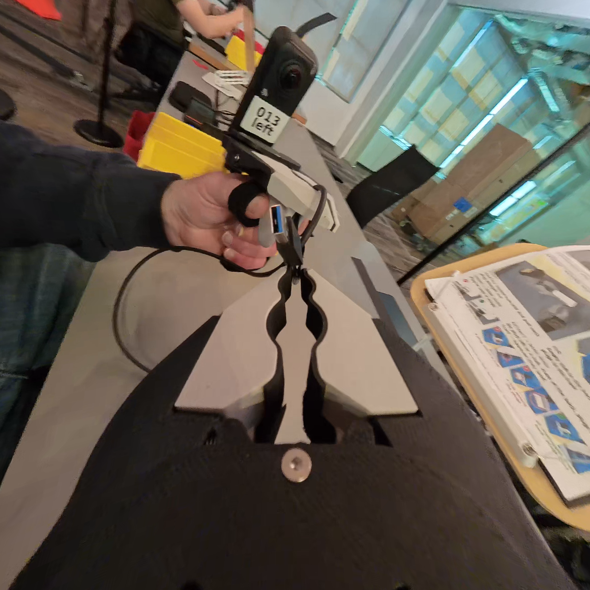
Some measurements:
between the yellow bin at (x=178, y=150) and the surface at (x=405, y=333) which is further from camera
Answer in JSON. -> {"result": "surface at (x=405, y=333)"}
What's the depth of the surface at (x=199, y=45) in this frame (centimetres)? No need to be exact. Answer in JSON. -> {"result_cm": 135}
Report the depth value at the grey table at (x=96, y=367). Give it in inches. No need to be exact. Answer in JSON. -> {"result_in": 10}
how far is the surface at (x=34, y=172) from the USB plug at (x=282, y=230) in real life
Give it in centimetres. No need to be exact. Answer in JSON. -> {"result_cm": 28}
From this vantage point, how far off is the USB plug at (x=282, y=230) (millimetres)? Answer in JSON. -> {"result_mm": 121}
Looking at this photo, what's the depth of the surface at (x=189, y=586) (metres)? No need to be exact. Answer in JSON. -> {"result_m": 0.04}
